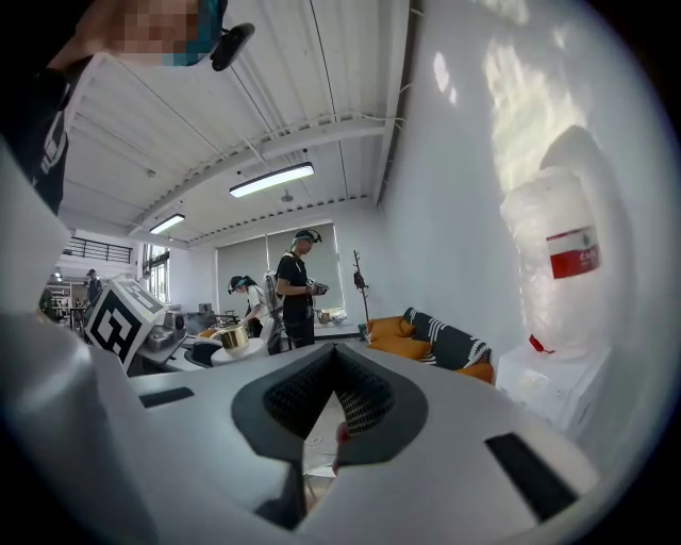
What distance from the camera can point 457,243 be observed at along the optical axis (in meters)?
1.01

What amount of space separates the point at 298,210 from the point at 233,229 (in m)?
1.79

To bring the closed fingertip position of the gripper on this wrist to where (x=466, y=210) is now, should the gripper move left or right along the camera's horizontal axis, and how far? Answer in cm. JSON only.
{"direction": "right", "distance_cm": 80.8}

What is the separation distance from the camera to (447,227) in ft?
3.59

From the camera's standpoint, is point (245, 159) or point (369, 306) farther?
point (369, 306)

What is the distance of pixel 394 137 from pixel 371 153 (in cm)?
40.1

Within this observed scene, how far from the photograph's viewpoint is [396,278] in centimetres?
282.3

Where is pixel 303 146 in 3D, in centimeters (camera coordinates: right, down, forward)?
(-40.5, -135.6, 152.6)

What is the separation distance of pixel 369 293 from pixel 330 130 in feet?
8.89

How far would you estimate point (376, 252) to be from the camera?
3188mm

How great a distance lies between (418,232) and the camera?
1663 millimetres

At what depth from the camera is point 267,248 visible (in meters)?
3.60

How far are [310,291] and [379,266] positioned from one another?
2.04 meters

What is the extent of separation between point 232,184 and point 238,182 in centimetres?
12.2

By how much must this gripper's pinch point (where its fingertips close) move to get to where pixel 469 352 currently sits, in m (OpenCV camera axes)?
(0.852, 0.504, 0.697)

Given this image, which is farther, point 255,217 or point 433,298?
point 255,217

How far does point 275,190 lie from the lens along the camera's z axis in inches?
99.83

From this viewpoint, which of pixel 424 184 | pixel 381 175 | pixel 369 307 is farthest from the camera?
pixel 369 307

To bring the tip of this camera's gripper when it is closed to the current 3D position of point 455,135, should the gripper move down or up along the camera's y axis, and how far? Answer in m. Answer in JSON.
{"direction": "up", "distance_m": 0.870}

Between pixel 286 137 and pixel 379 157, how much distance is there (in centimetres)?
133.9

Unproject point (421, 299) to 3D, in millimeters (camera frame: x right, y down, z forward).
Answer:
(984, 388, 1787)

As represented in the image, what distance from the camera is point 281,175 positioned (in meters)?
1.70

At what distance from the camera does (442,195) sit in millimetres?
1071

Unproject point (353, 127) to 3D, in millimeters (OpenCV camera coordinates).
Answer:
(149, -1511, 1402)

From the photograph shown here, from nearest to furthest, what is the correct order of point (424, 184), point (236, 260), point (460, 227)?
point (460, 227) < point (424, 184) < point (236, 260)

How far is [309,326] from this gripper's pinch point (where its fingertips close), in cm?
145.3

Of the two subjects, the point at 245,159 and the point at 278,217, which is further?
the point at 278,217
